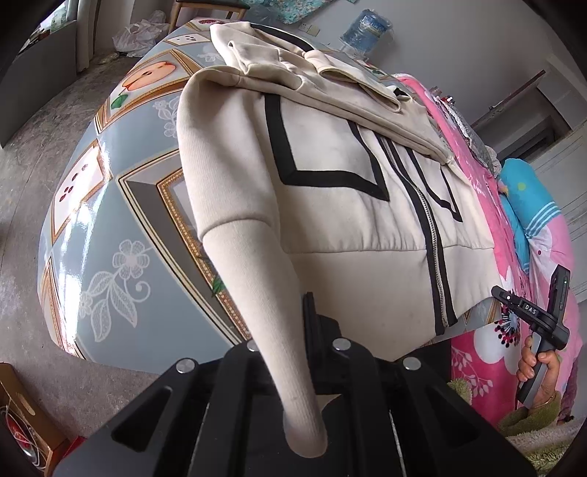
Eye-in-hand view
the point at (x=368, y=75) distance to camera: 0.440 m.
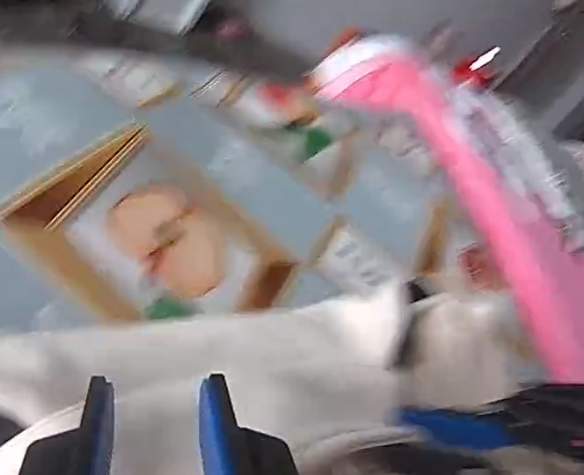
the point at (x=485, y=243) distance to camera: 0.490 m.
